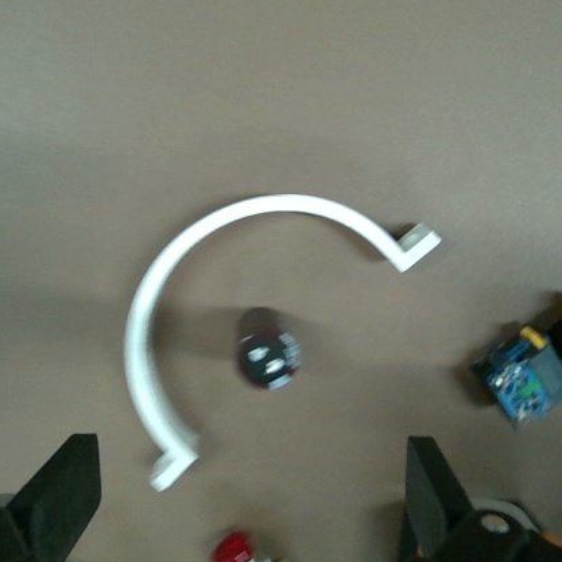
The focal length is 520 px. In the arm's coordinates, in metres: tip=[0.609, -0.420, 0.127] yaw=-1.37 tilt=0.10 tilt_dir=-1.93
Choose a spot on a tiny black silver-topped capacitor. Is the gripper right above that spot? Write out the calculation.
Tiny black silver-topped capacitor: pixel (267, 347)
Going straight down, the gripper lands at: (248, 378)
Offset right in the image ≈ 0.009 m
Offset up in the image ≈ 0.014 m
Image right, in the arm's axes = (cos(yaw), sin(yaw)) = (cos(-1.37), sin(-1.37)) = (0.199, -0.980)
Image up, in the arm's axes = (-sin(yaw), cos(yaw)) = (0.980, 0.199)
Move = offset right × image right + offset up × image up = 0.009 × (0.199, -0.980) + 0.014 × (0.980, 0.199) = (0.016, -0.006) m
Goal = tip + move = (0.609, -0.420) + (0.016, -0.006) = (0.625, -0.426) m
Distance to move = √(0.016² + (-0.006)²) = 0.017 m
Lined up (within 0.02 m)? 0.017 < 0.02, so yes
